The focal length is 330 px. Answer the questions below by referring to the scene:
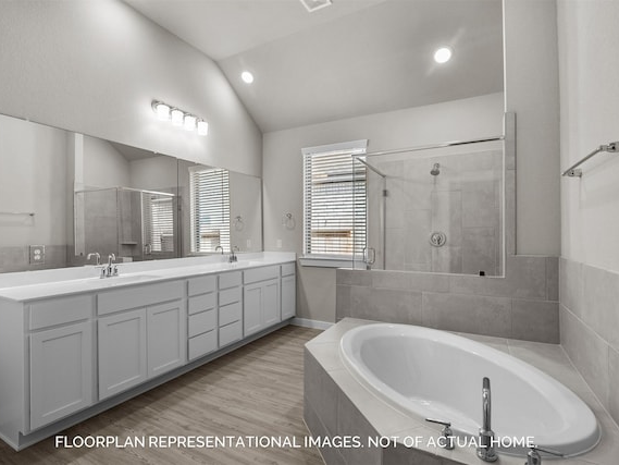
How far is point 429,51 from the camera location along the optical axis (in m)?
3.13

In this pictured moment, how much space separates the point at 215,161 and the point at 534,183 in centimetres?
307

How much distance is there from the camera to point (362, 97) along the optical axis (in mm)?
3705

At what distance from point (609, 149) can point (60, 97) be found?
3181mm

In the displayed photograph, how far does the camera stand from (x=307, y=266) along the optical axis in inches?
164

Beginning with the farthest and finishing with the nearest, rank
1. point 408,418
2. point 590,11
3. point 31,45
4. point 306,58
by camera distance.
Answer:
point 306,58
point 31,45
point 590,11
point 408,418

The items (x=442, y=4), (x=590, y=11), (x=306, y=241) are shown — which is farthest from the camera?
(x=306, y=241)

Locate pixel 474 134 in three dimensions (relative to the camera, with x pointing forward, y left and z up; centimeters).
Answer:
(331, -164, 97)

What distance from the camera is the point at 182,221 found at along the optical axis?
336 cm

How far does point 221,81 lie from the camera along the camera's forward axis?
392 centimetres

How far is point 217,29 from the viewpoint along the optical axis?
3264 millimetres

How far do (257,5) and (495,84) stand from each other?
2327 millimetres

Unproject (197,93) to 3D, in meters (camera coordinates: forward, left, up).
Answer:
(3.55, 1.23, 1.52)

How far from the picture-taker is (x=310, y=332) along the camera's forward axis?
3.93 metres

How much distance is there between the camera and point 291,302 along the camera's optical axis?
4.13m

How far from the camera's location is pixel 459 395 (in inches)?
76.1

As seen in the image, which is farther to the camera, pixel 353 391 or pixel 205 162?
pixel 205 162

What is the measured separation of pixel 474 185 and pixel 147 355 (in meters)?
2.80

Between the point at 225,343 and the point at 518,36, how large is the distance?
330cm

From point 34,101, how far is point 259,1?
6.47 feet

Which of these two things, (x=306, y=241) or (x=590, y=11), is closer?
(x=590, y=11)

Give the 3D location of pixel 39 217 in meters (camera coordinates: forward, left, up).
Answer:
(2.20, 1.86, 0.10)

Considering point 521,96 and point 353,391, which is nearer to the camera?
point 353,391
